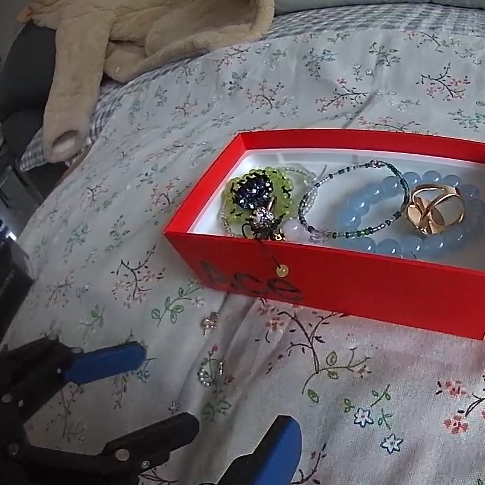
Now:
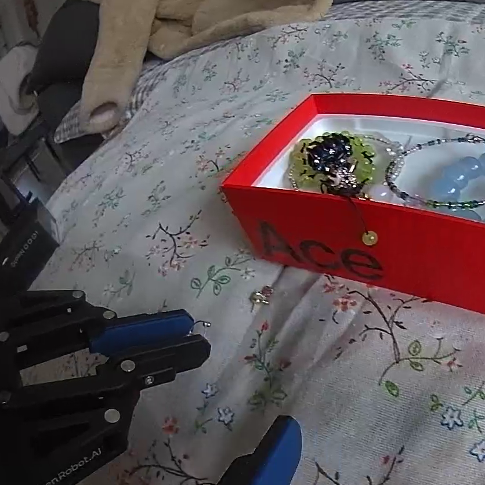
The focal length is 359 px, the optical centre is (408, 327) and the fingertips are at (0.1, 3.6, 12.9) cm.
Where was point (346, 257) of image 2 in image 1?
[271, 284]
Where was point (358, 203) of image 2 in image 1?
[269, 245]
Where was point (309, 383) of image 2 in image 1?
[248, 395]
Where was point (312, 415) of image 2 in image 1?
[252, 421]
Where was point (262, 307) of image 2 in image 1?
[211, 331]
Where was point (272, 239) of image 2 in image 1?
[212, 273]
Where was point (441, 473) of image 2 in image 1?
[357, 464]
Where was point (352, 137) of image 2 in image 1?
[274, 172]
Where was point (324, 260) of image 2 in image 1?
[255, 287]
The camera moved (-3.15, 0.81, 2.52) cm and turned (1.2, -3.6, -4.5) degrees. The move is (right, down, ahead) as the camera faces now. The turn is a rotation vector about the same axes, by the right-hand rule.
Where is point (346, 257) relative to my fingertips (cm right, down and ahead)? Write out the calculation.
In image 1: (271, 284)
Lens distortion: too large to triangulate
Depth by eye ≈ 16.2 cm
Right of the camera = (x - centre x) · depth / focal length = (346 - 408) · 16.2 / 359 = -2.8 cm
Down from the camera = (y - centre y) · depth / focal length = (257 - 327) · 16.2 / 359 = -3.2 cm
Offset = (right, down, depth) - fingertips = (-2.8, -3.2, 16.2) - (0.1, 3.6, 12.9) = (-2.9, -6.8, 3.3) cm
If I closed now, would that point be between the fingertips? no
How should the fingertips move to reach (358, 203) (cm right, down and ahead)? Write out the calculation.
In image 1: (269, 245)
Lens distortion: too large to triangulate
Depth by eye ≈ 12.7 cm
Right of the camera ≈ -1.9 cm
Down from the camera ≈ -4.6 cm
Offset = (right, down, depth) - fingertips = (-1.9, -4.6, 12.7) - (0.1, 3.6, 12.9) = (-2.0, -8.2, -0.2) cm
If I closed now, would that point be between the fingertips? no
